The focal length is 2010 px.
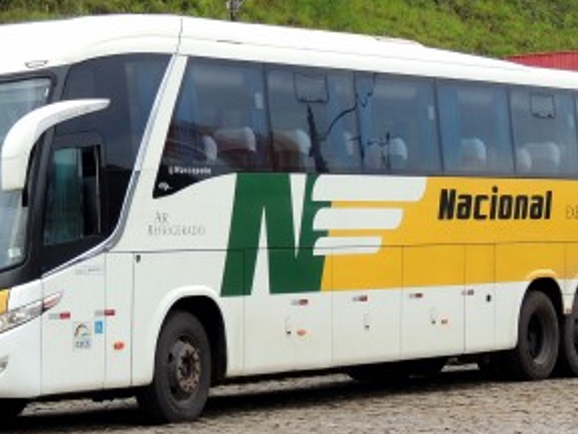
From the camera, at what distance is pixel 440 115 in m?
22.0

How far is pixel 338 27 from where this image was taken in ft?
249

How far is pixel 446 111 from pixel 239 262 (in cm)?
418

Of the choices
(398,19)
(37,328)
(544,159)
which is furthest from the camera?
(398,19)

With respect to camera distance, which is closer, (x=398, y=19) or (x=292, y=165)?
(x=292, y=165)

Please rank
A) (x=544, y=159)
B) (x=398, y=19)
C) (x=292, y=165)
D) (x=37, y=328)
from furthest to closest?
(x=398, y=19) > (x=544, y=159) > (x=292, y=165) > (x=37, y=328)

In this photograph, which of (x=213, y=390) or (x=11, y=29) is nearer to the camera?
(x=11, y=29)

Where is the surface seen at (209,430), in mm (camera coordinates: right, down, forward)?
(-673, 1809, 17156)

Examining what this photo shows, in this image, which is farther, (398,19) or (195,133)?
(398,19)

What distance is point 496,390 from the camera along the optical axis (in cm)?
2178

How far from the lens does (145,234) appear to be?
17671mm

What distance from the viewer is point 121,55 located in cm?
1761

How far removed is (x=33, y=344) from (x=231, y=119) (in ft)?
11.4

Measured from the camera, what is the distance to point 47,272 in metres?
16.6

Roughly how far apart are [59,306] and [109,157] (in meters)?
1.45

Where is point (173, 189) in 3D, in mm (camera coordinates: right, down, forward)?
(-1036, -243, 18081)

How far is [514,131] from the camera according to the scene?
76.2ft

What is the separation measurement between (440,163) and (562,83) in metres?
2.99

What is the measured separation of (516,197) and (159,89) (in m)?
6.47

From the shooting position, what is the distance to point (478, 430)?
16.9 metres

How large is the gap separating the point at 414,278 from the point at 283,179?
8.37 feet

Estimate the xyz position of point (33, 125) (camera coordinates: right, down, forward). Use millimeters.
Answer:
(-2065, -736, 16198)

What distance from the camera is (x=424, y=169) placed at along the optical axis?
21596 mm
